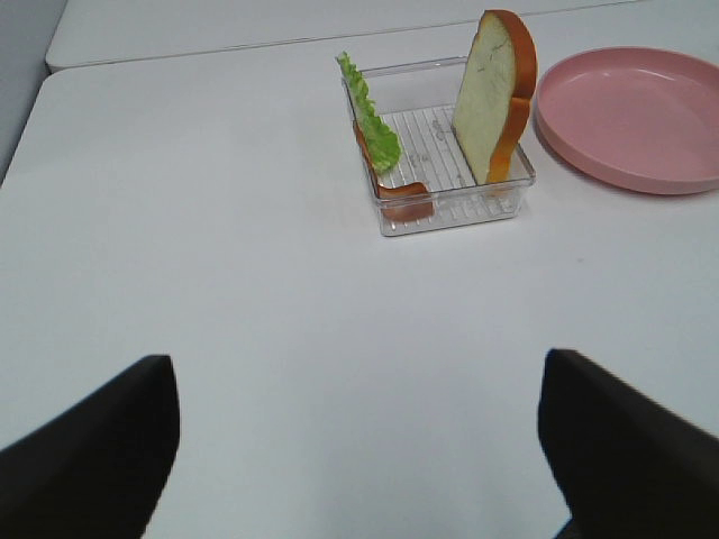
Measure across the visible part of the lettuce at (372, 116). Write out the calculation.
Actual size ≈ 10.3 cm
Edge pixels: (354, 65), (391, 167)
Apparent size = sqrt((391 - 354)^2 + (167 - 65)^2) = 109 px
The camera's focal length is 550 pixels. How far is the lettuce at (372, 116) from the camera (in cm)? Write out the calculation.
Distance = focal length * actual size / apparent size = 550 * 10.3 / 109 = 52.0 cm
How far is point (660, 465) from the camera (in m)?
0.079
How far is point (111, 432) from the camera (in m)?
0.090
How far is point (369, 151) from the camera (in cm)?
51.9
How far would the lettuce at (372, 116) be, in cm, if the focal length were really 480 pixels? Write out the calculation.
Distance = focal length * actual size / apparent size = 480 * 10.3 / 109 = 45.4 cm
